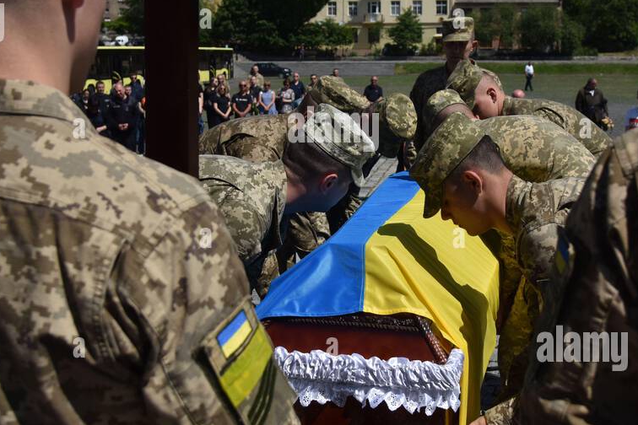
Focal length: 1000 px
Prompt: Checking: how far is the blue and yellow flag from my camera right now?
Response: 10.5ft.

